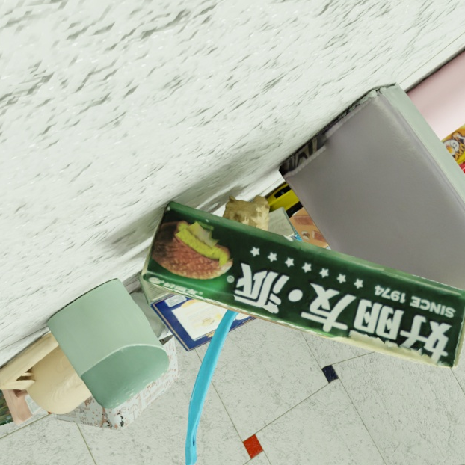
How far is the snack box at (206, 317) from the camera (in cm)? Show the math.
Opposite edges: (154, 312), (299, 239)
Physical size ≈ 19.8 cm
Apparent size = sqrt((299 - 154)^2 + (312 - 239)^2) = 162 px
Focal length ≈ 690 px
Depth = focal length * physical size / apparent size = 690 * 19.8 / 162 = 84.3 cm
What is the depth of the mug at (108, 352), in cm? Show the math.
Opposite edges: (79, 296), (141, 390)
Physical size ≈ 11.4 cm
Apparent size = sqrt((141 - 79)^2 + (390 - 296)^2) = 113 px
Depth = focal length * physical size / apparent size = 690 * 11.4 / 113 = 69.6 cm
